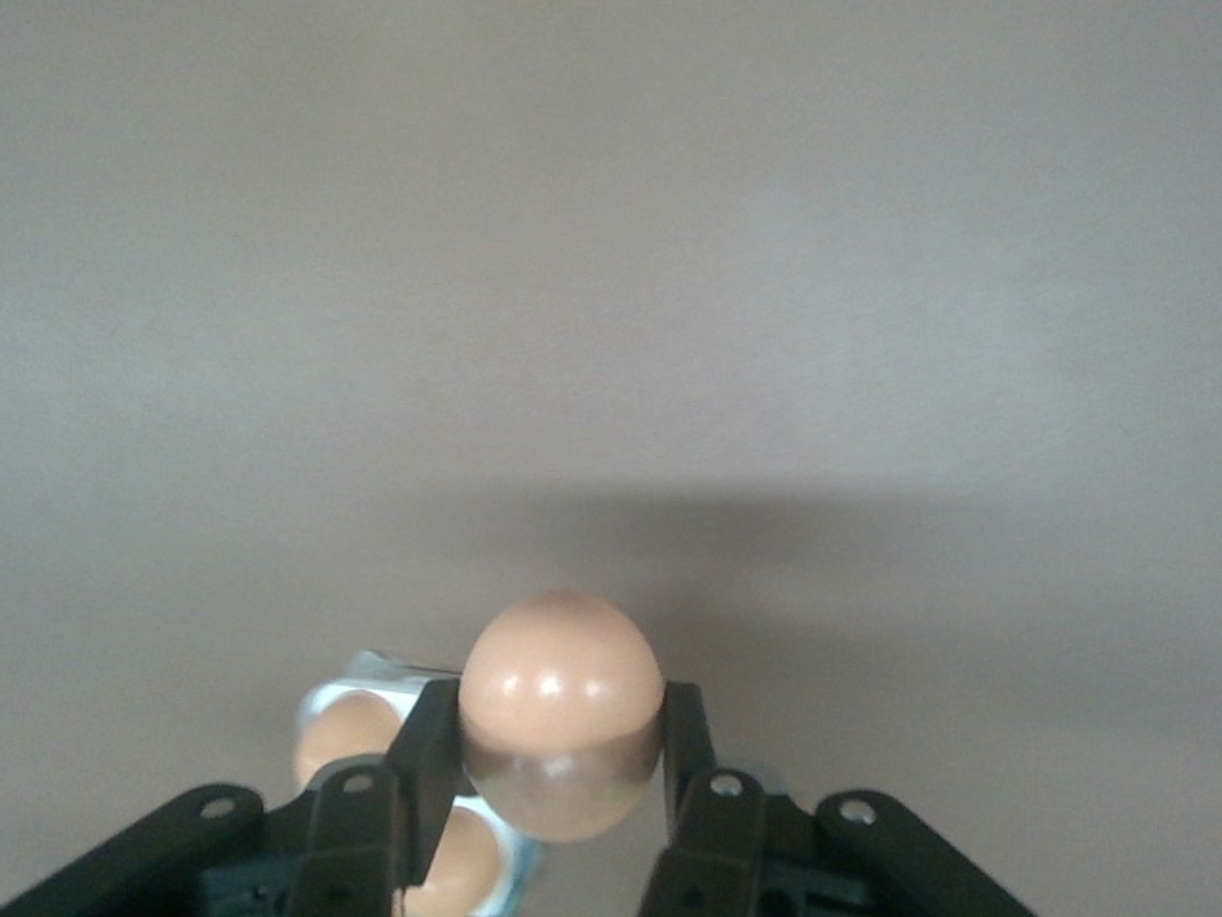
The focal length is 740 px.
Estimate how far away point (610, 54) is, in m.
0.313
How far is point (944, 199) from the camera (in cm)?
28.1
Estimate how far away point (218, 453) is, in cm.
37.1
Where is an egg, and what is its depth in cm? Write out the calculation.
Pixel: (562, 688)
Endpoints: (562, 591), (562, 841)
Size in pixels = 841 - 591 = 250 px
Real size: about 4.8 cm
Distance from the camera = focal length * real size / size in pixels = 740 * 4.8 / 250 = 14.2 cm
